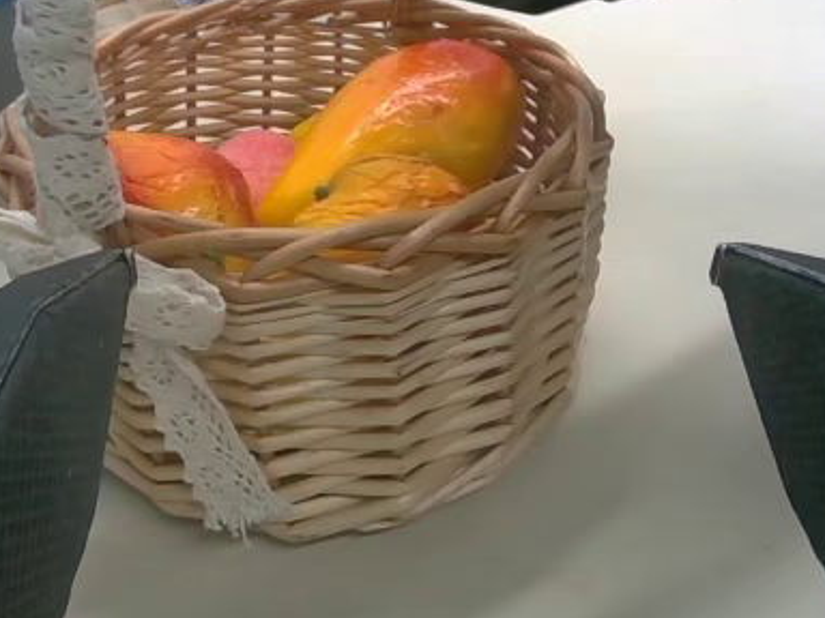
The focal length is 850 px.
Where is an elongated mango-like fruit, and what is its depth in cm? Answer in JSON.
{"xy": [441, 101], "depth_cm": 28.1}
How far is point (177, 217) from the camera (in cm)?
19.3
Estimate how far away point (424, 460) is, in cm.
22.5
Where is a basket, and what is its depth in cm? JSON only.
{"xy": [383, 380], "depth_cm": 20.9}
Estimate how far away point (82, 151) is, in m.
0.183
